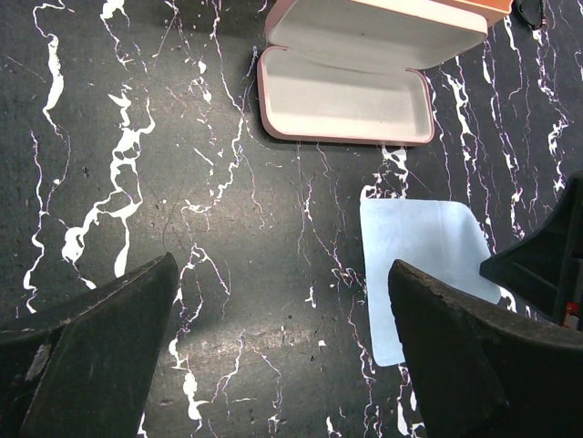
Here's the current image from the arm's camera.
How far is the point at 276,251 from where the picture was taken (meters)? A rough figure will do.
0.26 m
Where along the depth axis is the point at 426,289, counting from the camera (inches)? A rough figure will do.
4 in
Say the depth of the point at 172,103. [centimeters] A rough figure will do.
24 cm
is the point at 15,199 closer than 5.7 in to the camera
Nope
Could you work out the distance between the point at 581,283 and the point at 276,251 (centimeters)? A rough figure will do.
19 cm
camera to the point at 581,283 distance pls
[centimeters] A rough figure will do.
21 cm
